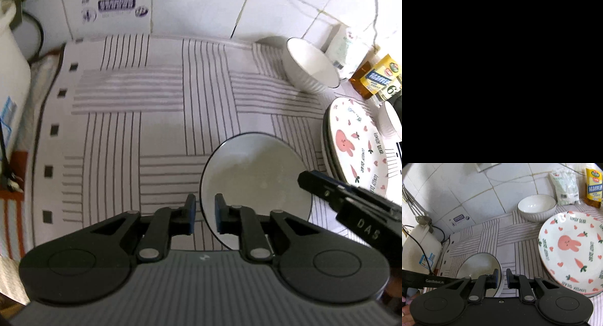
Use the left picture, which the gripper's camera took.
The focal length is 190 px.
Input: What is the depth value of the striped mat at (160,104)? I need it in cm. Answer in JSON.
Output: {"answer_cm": 23.5}
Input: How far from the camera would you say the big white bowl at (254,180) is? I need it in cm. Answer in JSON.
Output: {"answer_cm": 17.8}
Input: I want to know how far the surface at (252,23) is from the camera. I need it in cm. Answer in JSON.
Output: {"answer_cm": 26.9}
